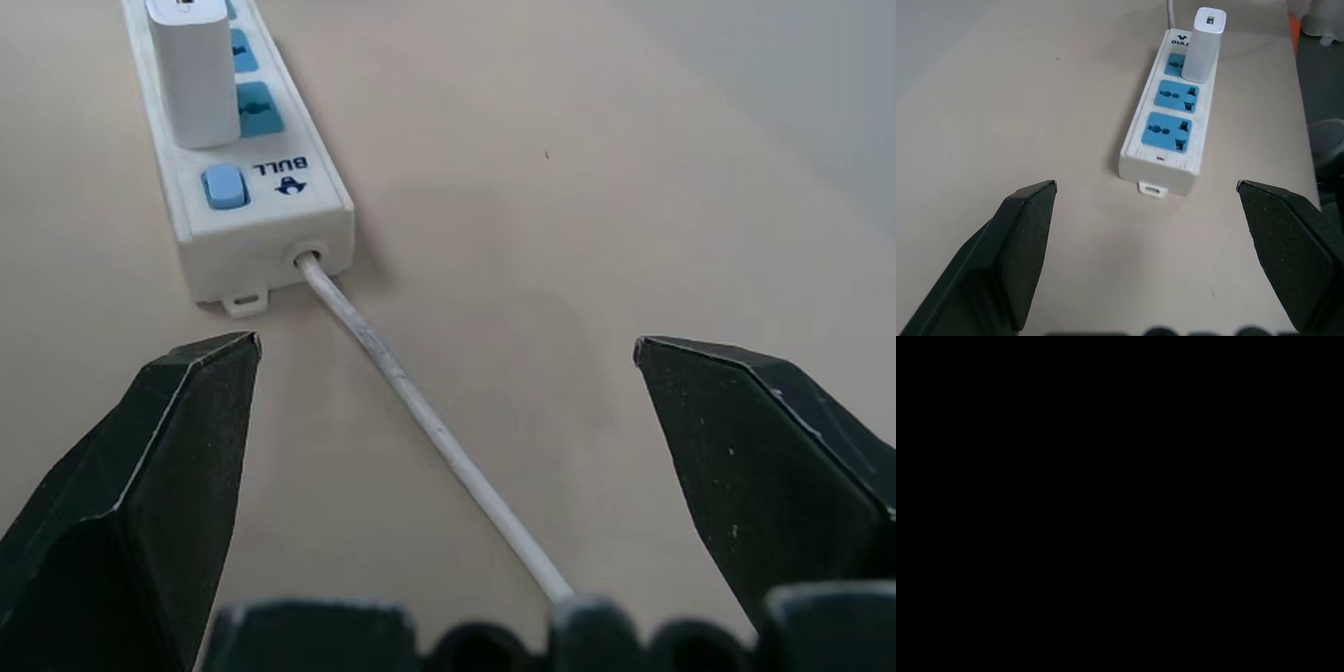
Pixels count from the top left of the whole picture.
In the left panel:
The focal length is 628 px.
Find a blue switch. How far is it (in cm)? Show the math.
Position in the image: (222, 186)
Endpoints: (205, 191), (244, 182)
Size in pixels = √((244 - 205)² + (191 - 182)²) = 40 px
Physical size ≈ 1.2 cm
Distance from the camera = focal length × physical size / size in pixels = 628 × 1.2 / 40 = 18.8 cm
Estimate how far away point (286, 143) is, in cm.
20.7
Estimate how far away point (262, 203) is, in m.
0.189
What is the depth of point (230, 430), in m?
0.089
